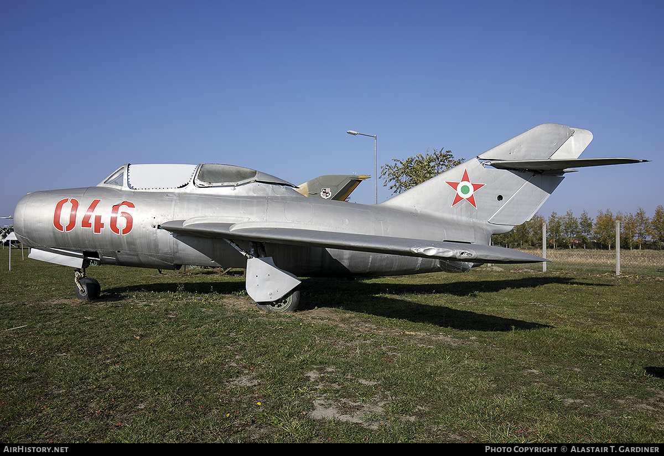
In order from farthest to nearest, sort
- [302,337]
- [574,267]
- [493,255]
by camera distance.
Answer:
[574,267] → [302,337] → [493,255]

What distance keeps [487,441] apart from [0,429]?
14.2ft

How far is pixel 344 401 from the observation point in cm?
411

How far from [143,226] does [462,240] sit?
25.5 feet

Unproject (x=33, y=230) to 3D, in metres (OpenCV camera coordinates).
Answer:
(-6.94, 0.05, 8.84)

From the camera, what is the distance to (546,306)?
32.2 ft

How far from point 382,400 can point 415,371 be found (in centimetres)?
97

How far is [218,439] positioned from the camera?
10.8 ft

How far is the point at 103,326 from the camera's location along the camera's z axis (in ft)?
22.9

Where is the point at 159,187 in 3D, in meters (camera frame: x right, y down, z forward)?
(-4.16, -0.97, 9.16)

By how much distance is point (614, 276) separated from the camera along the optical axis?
16312 millimetres

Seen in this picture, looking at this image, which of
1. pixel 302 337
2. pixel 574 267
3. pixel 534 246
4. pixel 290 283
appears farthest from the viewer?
pixel 534 246

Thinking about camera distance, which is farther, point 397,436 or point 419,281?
point 419,281

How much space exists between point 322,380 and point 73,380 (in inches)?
116

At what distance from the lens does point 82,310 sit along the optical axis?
27.3 feet

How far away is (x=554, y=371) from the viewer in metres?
5.10

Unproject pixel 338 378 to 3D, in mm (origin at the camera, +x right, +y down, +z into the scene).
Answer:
(87, 1877, 4766)

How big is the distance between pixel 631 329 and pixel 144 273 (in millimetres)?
17208

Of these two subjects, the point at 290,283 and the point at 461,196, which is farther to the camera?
the point at 461,196

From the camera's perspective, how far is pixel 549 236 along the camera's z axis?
71312 mm

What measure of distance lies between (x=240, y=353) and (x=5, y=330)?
14.8 feet

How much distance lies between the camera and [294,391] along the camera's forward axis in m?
4.33

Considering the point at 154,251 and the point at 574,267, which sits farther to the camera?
the point at 574,267
